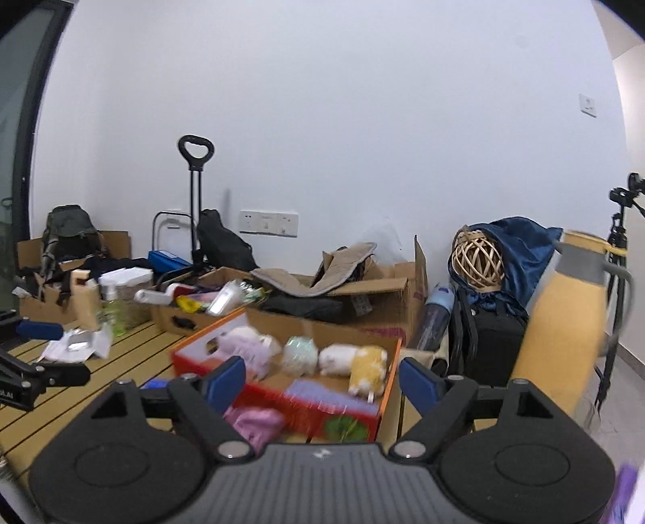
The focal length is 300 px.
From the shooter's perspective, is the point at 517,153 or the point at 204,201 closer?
the point at 517,153

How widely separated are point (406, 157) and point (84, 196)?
6.192 feet

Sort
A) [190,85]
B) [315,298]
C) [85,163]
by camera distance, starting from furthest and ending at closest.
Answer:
[85,163] → [190,85] → [315,298]

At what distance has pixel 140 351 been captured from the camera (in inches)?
20.92

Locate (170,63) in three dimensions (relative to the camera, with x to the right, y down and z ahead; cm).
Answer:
(-79.7, -118.8, 105.9)

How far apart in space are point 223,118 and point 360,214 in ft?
2.407

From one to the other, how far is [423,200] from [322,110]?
1.675 feet

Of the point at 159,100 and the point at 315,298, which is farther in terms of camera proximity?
the point at 159,100

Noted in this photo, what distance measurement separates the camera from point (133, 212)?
1330mm

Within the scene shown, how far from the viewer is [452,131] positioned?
880 mm

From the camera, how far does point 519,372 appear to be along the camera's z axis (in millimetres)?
386

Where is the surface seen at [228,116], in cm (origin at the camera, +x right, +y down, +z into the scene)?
(-40.6, -75.1, 107.8)

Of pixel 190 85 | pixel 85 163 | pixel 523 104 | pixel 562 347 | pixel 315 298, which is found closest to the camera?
pixel 562 347

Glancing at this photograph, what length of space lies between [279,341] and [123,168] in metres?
1.452

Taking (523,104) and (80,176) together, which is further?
(80,176)

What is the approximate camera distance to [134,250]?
4.549 feet

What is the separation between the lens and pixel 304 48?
921 millimetres

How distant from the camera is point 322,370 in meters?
0.517

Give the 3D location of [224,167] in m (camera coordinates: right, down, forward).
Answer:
(-0.421, -0.529, 1.144)

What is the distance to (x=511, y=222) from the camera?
781 mm

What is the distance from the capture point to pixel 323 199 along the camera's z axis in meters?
1.074

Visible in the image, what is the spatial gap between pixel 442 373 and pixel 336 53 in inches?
45.85

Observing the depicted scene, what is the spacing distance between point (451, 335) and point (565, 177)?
0.833m
